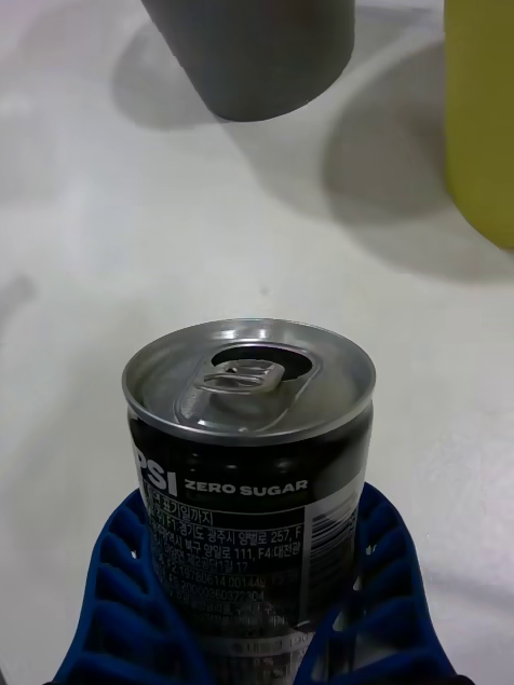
The distance between the lens and the point at (57,414) is 12.8 inches.
The picture puts the point at (447,606) at a depth of 8.2 inches.
The distance between the lens and the point at (428,453) is 9.4 inches.
Of the point at (133,59) and the point at (77,215), the one sitting further away is the point at (133,59).
The real-world distance between the point at (165,218) and the point at (428,453) is approximately 10.9 inches.
Measured in 3D, the distance from the point at (447,606) to the point at (489,360) is 5.2 inches.
The distance from the camera to the point at (165,218) is 14.5 inches.
